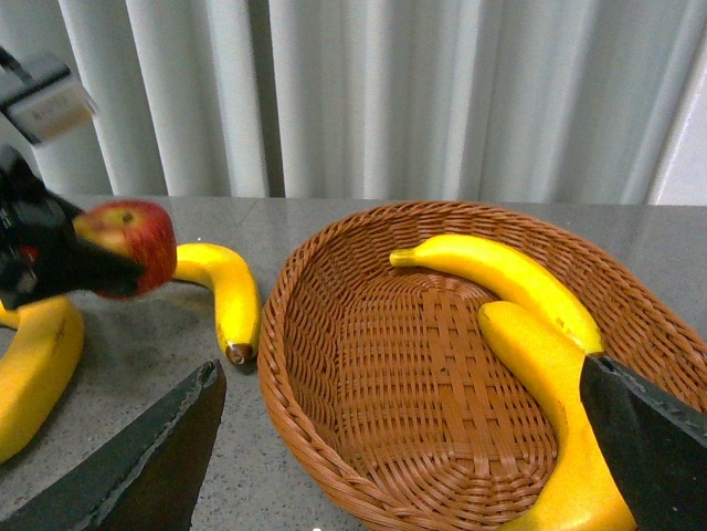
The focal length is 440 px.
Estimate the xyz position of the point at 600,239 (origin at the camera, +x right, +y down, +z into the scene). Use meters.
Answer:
(0.292, -0.037, 0.520)

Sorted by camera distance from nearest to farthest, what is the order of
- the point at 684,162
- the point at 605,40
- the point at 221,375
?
the point at 221,375
the point at 605,40
the point at 684,162

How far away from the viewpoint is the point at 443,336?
34.1cm

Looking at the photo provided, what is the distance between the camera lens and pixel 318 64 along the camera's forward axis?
577 millimetres

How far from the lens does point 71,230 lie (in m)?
0.255

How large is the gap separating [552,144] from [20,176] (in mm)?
596

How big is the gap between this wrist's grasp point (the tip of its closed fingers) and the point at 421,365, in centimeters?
22.1

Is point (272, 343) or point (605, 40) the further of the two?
point (605, 40)

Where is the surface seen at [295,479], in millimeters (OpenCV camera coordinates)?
(-34, 119, 250)

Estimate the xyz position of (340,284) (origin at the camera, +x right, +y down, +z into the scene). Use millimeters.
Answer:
(-12, 12, 382)

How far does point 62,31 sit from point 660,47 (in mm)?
760

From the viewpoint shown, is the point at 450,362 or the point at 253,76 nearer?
the point at 450,362

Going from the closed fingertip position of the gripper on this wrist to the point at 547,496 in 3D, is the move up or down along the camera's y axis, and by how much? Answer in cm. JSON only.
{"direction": "down", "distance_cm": 7.8}

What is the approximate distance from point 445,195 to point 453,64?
7.08 inches

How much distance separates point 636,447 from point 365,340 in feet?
0.851

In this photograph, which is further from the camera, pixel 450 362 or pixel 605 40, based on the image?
pixel 605 40

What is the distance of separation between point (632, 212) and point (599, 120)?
134mm

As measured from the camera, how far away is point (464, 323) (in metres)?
0.355

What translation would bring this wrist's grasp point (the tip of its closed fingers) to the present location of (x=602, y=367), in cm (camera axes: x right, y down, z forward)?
(4.5, -0.2, -0.8)

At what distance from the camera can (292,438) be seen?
19.8 centimetres

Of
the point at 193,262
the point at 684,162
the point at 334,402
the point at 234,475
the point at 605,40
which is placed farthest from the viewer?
the point at 684,162

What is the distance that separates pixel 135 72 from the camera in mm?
596

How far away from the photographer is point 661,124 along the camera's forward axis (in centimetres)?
57.3

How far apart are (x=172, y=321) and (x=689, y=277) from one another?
1.653 feet

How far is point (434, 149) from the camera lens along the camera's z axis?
2.079 feet

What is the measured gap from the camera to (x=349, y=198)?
2.207 ft

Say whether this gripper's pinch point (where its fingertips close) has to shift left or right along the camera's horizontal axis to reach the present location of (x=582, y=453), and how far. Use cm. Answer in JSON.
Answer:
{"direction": "right", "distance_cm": 10.2}
